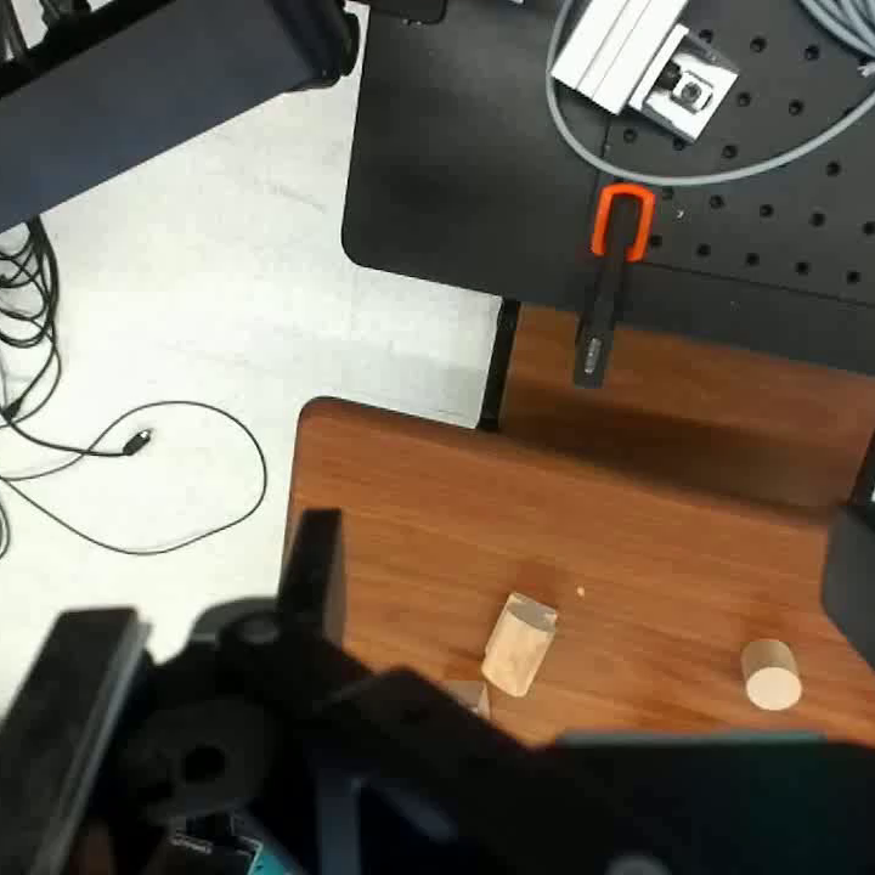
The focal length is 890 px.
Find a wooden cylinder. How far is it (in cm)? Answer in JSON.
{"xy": [771, 676], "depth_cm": 50.4}
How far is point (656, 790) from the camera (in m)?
0.089
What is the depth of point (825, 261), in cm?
46.2
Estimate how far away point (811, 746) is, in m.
0.097
